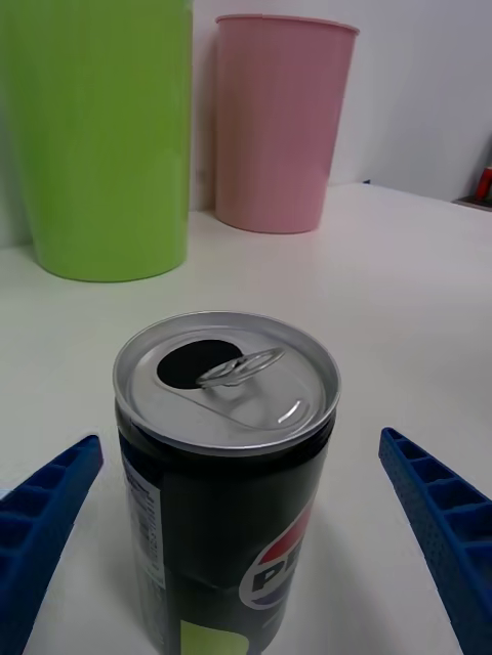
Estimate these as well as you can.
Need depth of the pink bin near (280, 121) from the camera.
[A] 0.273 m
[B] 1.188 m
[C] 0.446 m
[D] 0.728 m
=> [C]
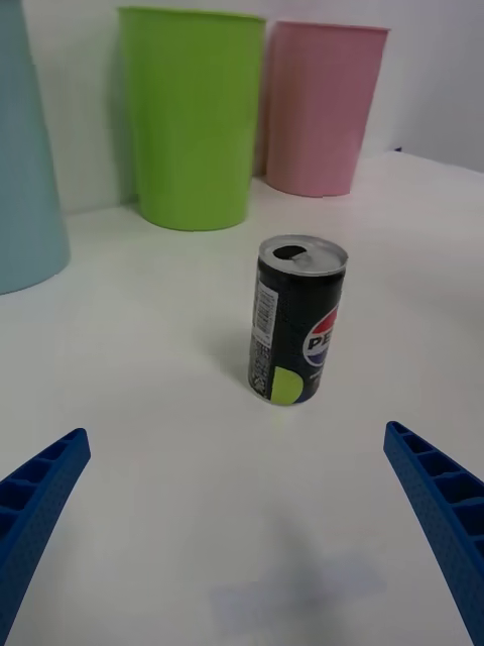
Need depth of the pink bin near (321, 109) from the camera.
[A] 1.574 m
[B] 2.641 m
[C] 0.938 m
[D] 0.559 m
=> [D]
